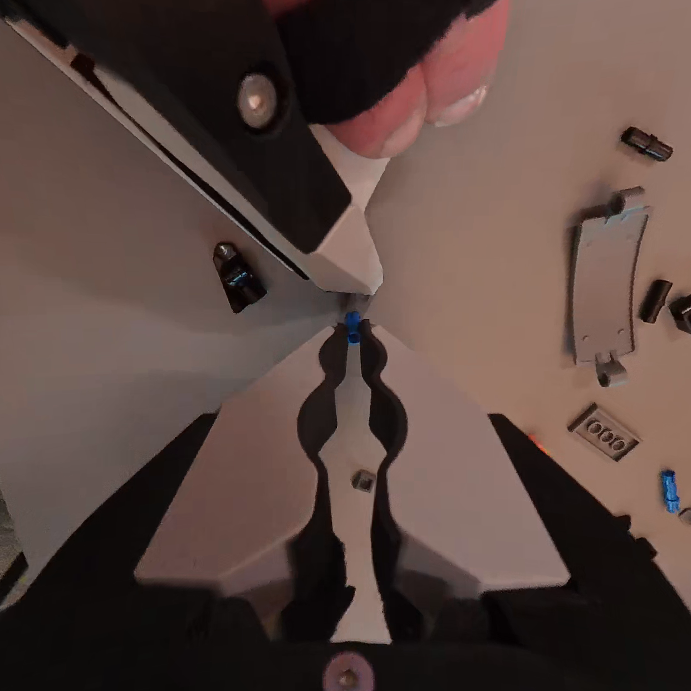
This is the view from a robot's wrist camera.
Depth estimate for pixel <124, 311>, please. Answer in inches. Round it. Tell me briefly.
Roughly 6 in.
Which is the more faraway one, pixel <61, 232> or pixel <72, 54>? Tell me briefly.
Looks like pixel <61, 232>.
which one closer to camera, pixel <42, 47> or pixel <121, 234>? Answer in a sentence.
Pixel <42, 47> is closer to the camera.
